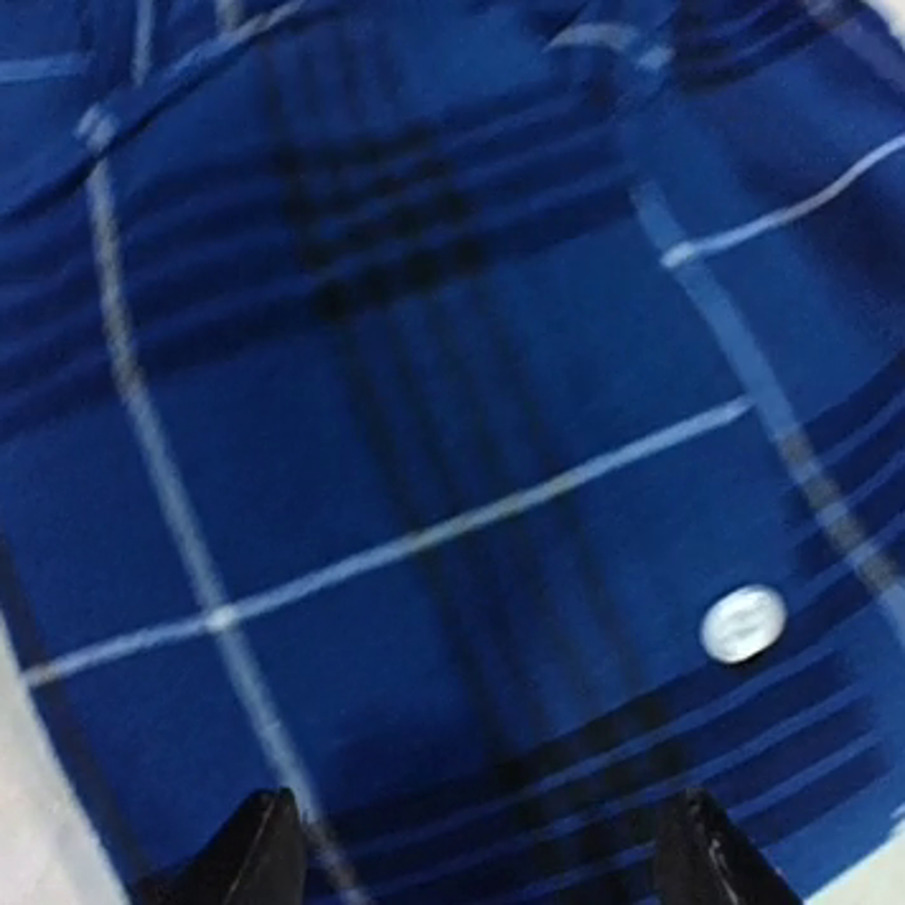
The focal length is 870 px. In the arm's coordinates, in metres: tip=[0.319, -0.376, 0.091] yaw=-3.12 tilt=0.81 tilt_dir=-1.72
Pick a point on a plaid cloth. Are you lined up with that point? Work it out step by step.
Plaid cloth: at (474, 280)
Going straight down, the gripper lands at: (427, 790)
Error right in the picture ≈ 0.006 m
Error up in the picture ≈ 0.094 m
Picture right, in the arm's axes = (cos(yaw), sin(yaw)) = (cos(-3.12), sin(-3.12)) = (-1.000, -0.022)
Picture up, in the arm's axes = (-sin(yaw), cos(yaw)) = (0.022, -1.000)
Move = error right × picture right + error up × picture up = 0.006 × (-1.000, -0.022) + 0.094 × (0.022, -1.000) = (-0.004, -0.094) m
Target = tip + move = (0.319, -0.376) + (-0.004, -0.094) = (0.315, -0.470) m
Length of the move = √((-0.004)² + (-0.094)²) = 0.094 m
Lined up (within 0.02 m)? 0.094 ≥ 0.02, so no
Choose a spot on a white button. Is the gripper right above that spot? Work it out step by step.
White button: at (746, 619)
Going straight down, the gripper lands at: (427, 790)
Error right in the picture ≈ 0.056 m
Error up in the picture ≈ 0.030 m
Picture right, in the arm's axes = (cos(yaw), sin(yaw)) = (cos(-3.12), sin(-3.12)) = (-1.000, -0.022)
Picture up, in the arm's axes = (-sin(yaw), cos(yaw)) = (0.022, -1.000)
Move = error right × picture right + error up × picture up = 0.056 × (-1.000, -0.022) + 0.030 × (0.022, -1.000) = (-0.055, -0.031) m
Target = tip + move = (0.319, -0.376) + (-0.055, -0.031) = (0.264, -0.407) m
Length of the move = √((-0.055)² + (-0.031)²) = 0.063 m
Lined up (within 0.02 m)? 0.063 ≥ 0.02, so no
